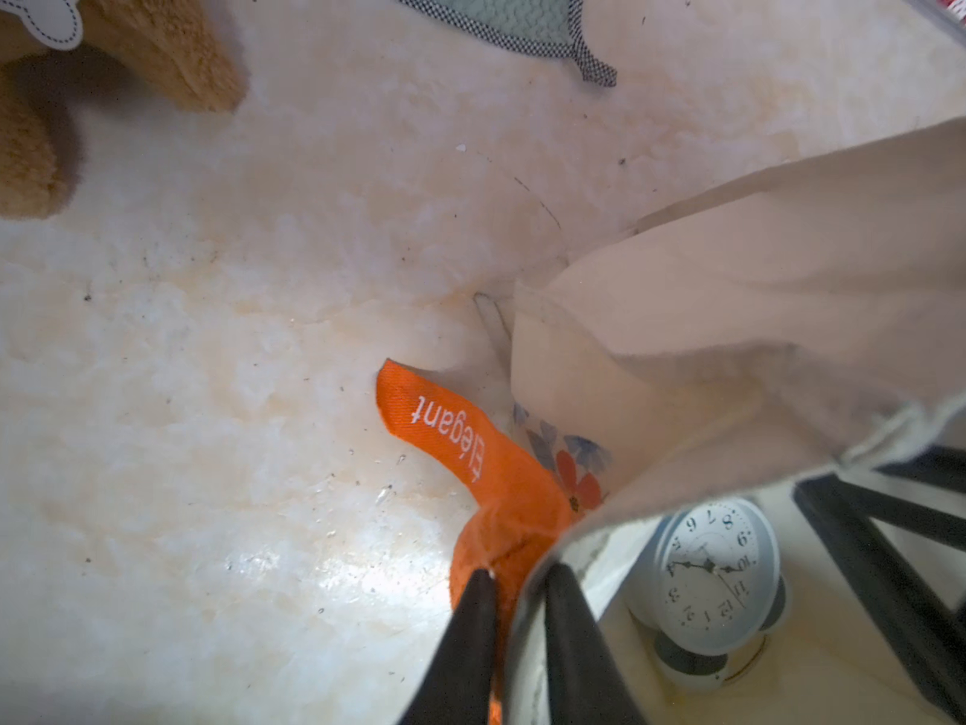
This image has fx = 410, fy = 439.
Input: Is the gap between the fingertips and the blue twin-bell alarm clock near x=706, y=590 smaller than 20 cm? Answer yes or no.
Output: No.
